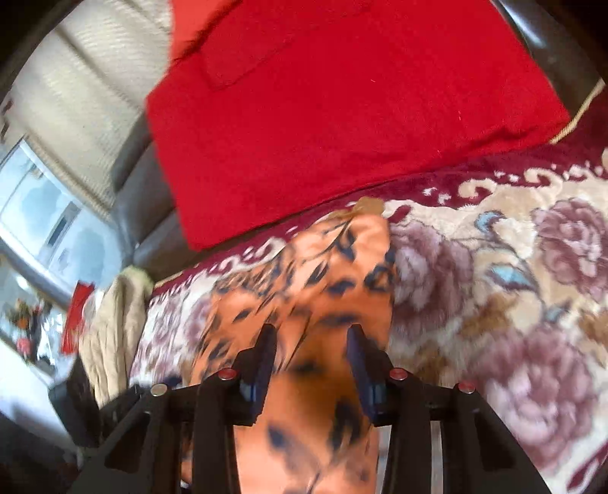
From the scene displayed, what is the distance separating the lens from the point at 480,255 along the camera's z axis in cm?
18.4

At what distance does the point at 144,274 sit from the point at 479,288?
34.99 inches

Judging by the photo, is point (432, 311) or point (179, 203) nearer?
point (432, 311)

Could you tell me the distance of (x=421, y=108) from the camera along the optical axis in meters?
0.26

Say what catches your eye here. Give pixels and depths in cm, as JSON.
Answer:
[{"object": "beige cloth", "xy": [118, 327], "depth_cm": 49.0}]

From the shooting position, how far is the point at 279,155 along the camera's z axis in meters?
0.39

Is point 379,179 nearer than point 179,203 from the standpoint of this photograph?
Yes

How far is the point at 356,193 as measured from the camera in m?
0.35

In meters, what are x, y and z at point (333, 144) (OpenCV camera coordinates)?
(0.042, -0.197, 0.338)

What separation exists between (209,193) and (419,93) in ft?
1.48

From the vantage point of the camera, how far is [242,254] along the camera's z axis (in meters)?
0.42

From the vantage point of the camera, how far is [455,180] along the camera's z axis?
0.25m

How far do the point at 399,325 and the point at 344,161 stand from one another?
0.874ft

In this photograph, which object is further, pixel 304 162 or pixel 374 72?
pixel 304 162

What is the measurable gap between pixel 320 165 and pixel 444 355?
327 millimetres

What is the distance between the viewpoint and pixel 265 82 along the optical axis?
0.33 meters

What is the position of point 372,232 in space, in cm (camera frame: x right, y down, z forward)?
(5.5, -2.9, 19.1)

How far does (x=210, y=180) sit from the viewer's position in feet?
1.49
